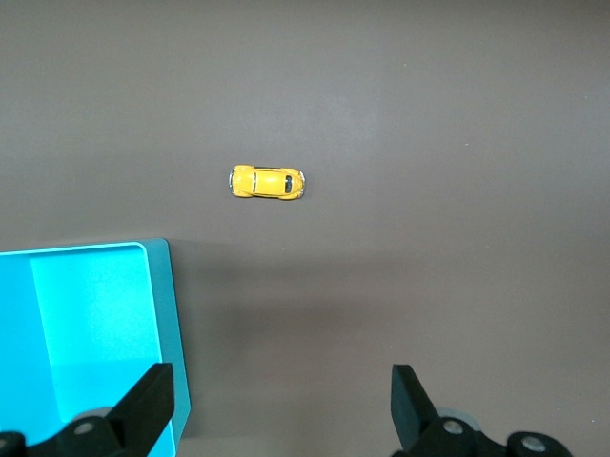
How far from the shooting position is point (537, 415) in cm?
63.5

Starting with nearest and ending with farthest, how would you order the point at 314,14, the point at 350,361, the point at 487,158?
the point at 314,14, the point at 487,158, the point at 350,361

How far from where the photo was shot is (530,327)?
2.004 feet

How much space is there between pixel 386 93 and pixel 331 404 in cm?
51.2

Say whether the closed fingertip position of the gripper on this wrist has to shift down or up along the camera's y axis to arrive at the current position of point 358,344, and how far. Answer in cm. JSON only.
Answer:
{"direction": "down", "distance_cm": 12.3}

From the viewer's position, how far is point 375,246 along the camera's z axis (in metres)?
0.59

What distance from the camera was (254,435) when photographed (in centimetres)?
63.2

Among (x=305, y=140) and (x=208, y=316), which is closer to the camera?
(x=305, y=140)

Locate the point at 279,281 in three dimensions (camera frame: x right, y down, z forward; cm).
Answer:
(-4.5, 7.8, 59.3)

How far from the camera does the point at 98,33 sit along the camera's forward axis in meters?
0.53

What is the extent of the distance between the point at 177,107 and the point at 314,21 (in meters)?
0.24

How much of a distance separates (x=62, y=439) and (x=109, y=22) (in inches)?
23.89

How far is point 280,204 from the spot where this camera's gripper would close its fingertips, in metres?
0.43

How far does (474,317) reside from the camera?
607 millimetres

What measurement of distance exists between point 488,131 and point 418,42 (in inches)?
6.74

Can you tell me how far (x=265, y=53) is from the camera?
542 mm

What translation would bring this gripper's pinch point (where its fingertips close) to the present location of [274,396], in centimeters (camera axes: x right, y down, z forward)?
(-4.7, 21.5, 45.8)

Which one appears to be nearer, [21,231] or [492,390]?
[21,231]

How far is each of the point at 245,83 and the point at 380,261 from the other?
0.34 m

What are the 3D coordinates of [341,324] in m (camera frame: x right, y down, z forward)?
(0.055, 0.150, 0.605)

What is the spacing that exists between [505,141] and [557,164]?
91mm

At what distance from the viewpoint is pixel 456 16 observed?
1.766 ft

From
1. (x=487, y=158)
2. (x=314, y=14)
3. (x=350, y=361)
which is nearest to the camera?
(x=314, y=14)

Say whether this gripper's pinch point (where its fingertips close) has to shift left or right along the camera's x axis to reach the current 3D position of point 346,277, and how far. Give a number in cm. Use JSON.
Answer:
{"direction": "right", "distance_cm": 7.2}

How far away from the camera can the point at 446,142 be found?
0.56m

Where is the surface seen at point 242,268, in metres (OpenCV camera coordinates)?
(-0.104, 0.056, 0.589)
